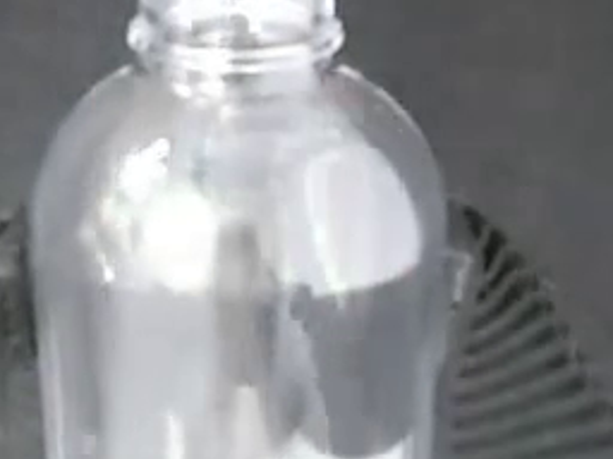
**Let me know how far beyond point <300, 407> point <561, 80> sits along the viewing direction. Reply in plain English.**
Relative to the camera, point <561, 80> is deeper than point <300, 407> by 9.7 cm.

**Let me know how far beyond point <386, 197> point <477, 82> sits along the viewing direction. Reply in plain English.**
Relative to the camera, point <477, 82> is deeper than point <386, 197> by 9.4 cm.

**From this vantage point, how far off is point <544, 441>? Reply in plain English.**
The depth of point <544, 441> is 9.7 cm.

